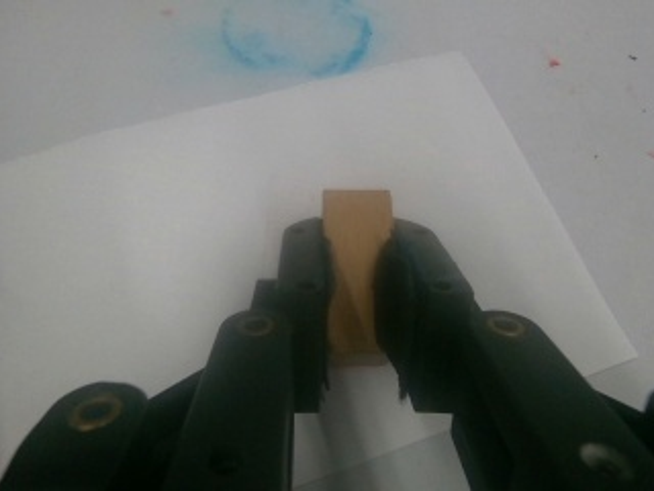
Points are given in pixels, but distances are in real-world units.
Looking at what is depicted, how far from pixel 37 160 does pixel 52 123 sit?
1.2 cm

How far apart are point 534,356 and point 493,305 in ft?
0.166

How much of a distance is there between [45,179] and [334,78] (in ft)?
0.287

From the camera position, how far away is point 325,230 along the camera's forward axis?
9.5 cm

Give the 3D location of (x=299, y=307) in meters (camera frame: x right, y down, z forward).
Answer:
(-0.005, 0.011, 0.076)

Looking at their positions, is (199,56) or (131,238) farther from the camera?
(199,56)

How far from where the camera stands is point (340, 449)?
100 mm

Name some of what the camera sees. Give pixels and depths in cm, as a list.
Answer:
- small tan wooden block [356,219]: 9.6 cm

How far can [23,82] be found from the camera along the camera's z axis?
12.9 cm

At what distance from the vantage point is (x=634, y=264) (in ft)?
0.399

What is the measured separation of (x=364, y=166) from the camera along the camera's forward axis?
12.7 cm

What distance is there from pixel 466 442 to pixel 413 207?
0.067m

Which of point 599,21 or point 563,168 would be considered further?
point 599,21

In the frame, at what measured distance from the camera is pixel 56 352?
102 millimetres

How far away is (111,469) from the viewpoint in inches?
1.95

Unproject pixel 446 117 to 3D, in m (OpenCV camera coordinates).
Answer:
(0.036, -0.039, 0.135)

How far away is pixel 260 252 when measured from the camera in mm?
115

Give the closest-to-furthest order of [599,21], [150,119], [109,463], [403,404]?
[109,463]
[403,404]
[150,119]
[599,21]
